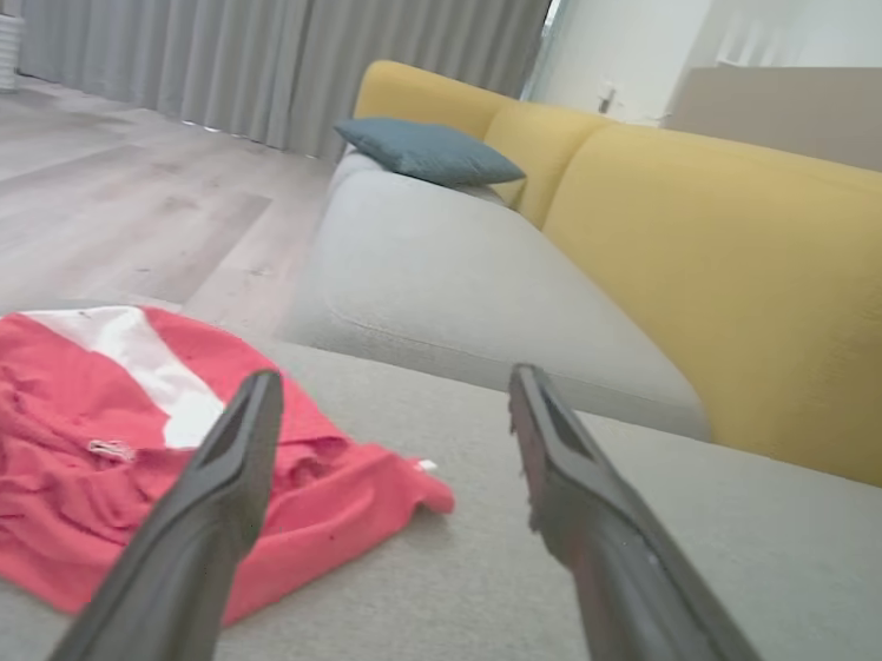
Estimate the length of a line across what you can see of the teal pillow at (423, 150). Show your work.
Real size ~ 64.3 cm
Edge pixels: (335, 128), (523, 175)
Apparent size = sqrt((523 - 335)**2 + (175 - 128)**2) = 194 px
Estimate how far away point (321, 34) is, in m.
3.449
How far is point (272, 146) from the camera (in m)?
3.626
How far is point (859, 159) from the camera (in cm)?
106.3
